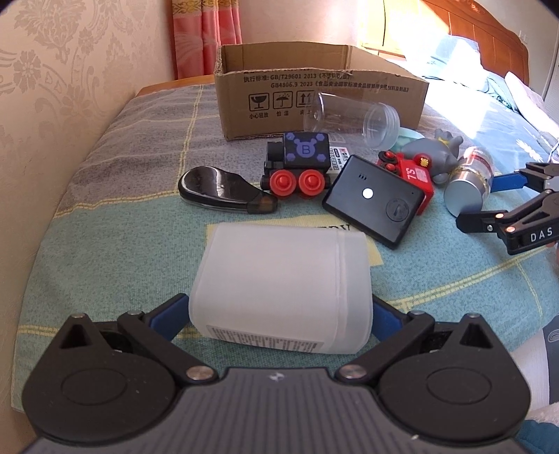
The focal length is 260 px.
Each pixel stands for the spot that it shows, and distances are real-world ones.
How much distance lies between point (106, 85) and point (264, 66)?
280 millimetres

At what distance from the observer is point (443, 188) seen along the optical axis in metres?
0.226

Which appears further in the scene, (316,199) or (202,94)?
(202,94)

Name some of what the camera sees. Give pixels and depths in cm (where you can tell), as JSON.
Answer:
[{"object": "open cardboard box", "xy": [314, 87], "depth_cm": 23.1}, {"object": "black toy train", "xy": [300, 164], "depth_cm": 18.6}, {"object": "white plastic bottle", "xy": [283, 286], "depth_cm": 11.7}, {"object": "clear empty jar", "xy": [353, 115]}, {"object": "black glossy case", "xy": [220, 189], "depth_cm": 19.8}, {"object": "red toy train", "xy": [412, 175], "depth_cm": 19.0}]

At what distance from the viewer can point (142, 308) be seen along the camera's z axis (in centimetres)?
14.5

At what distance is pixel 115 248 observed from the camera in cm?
17.4

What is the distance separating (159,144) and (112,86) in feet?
0.714

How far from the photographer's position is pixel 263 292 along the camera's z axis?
115mm

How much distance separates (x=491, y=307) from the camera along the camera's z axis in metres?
0.140

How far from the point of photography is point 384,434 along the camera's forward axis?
37 mm

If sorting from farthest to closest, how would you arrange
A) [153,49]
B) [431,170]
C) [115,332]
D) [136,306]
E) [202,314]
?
[153,49] → [431,170] → [136,306] → [202,314] → [115,332]

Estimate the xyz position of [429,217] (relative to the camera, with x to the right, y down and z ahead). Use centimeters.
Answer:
(13.4, -1.5, 19.9)

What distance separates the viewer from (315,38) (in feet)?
3.825

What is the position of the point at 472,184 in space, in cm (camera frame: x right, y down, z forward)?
(16.2, -4.1, 16.7)

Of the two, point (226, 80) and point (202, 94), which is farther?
point (202, 94)

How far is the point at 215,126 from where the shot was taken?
11.43 inches

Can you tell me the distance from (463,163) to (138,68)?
0.615m

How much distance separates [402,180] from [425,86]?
0.577ft
